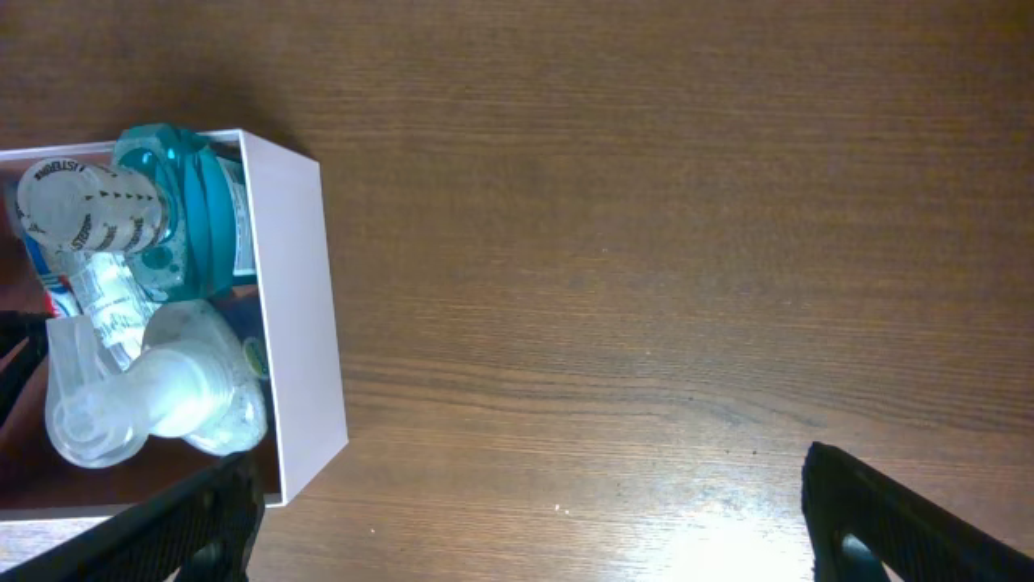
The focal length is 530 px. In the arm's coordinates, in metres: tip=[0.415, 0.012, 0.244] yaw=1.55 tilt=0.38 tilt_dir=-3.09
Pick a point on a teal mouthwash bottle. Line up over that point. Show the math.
Teal mouthwash bottle: at (152, 207)
Going straight down, the gripper lands at: (524, 324)
Error right in the picture: about -0.139 m
Error up in the picture: about 0.060 m
Picture right, in the arm's axes = (cos(yaw), sin(yaw)) = (cos(1.55), sin(1.55)) = (0.021, 1.000)
Picture up, in the arm's axes = (-sin(yaw), cos(yaw)) = (-1.000, 0.021)
Move = error right * picture right + error up * picture up = -0.139 * (0.021, 1.000) + 0.060 * (-1.000, 0.021) = (-0.063, -0.138) m
Target = tip + move = (0.415, 0.012) + (-0.063, -0.138) = (0.352, -0.126) m
Length of the move = sqrt((-0.063)^2 + (-0.138)^2) = 0.152 m
Lined up before the move (within 0.02 m)? 0.152 >= 0.02, so no
